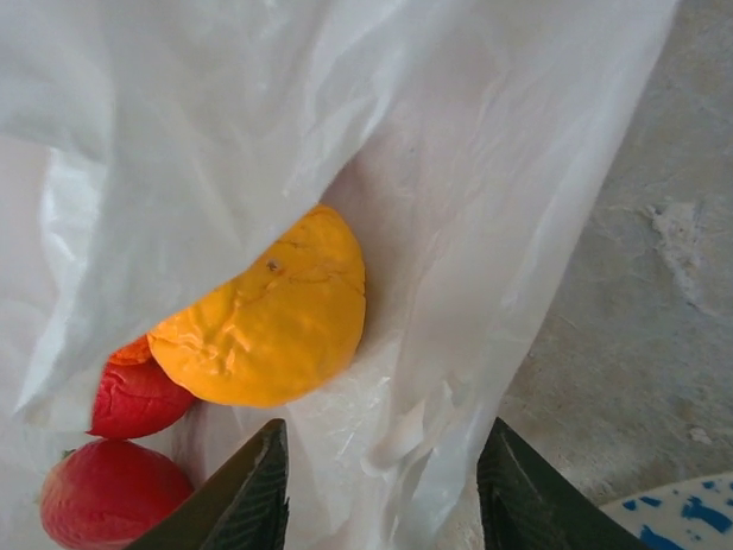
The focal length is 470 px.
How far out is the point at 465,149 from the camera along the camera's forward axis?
137mm

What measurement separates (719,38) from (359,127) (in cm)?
10.2

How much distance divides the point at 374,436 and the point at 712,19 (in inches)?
5.46

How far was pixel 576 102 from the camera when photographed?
116 mm

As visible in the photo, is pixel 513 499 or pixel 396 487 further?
pixel 396 487

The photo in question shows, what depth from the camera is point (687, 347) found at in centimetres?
9.3

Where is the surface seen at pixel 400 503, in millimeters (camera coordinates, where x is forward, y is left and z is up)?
(140, -10, -69)

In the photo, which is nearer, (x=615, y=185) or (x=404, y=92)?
(x=615, y=185)

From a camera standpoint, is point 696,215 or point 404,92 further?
point 404,92

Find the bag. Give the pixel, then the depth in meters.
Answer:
[466, 392], 0.129 meters

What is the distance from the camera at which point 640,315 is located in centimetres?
10.0

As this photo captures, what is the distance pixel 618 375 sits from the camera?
0.102 m

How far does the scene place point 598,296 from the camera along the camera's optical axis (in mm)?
106

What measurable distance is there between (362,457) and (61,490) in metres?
0.138

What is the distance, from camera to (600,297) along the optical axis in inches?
4.16

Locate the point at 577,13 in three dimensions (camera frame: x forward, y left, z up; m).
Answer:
(0.116, -0.054, 0.066)

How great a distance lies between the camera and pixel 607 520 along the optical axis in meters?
0.056

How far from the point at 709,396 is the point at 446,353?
0.064 meters
